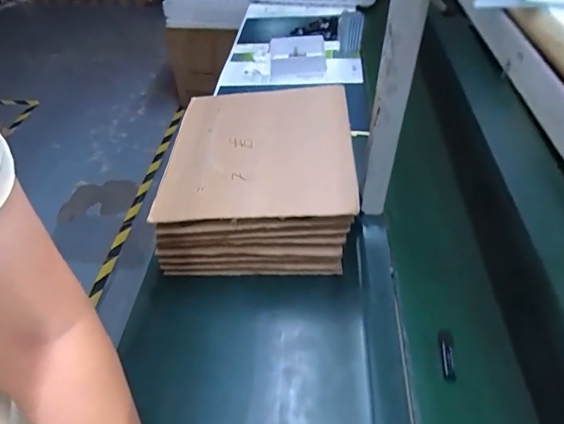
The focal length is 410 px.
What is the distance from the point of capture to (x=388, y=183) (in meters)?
0.689

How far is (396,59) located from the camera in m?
0.541

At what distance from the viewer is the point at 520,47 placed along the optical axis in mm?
270

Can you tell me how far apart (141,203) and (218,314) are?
4.194ft

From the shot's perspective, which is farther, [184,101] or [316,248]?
[184,101]

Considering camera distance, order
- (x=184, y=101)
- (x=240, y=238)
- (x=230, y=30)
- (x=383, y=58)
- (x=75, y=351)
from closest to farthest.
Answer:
1. (x=75, y=351)
2. (x=383, y=58)
3. (x=240, y=238)
4. (x=230, y=30)
5. (x=184, y=101)

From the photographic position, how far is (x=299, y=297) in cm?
67.3

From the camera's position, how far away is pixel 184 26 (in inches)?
83.66

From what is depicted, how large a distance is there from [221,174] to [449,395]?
48.9cm

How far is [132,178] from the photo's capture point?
1.981 meters

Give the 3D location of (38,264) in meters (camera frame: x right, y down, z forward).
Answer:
(-0.177, 0.038, 0.299)

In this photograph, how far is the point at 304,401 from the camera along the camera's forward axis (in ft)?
1.748

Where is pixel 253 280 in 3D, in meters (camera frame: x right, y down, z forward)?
(-0.048, 0.115, 0.690)

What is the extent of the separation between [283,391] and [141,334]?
0.242 meters

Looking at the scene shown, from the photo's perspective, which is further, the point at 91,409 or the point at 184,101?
the point at 184,101

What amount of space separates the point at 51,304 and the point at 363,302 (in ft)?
1.493

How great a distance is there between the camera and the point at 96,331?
340 mm

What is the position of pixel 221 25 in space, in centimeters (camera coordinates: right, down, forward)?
(-28.5, -87.2, 192.9)

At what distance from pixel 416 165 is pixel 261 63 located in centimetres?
66.6

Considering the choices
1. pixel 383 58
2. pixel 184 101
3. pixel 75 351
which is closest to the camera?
pixel 75 351

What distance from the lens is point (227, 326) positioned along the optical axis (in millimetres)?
639

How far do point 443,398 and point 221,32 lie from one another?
1917mm

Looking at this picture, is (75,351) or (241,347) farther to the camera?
(241,347)
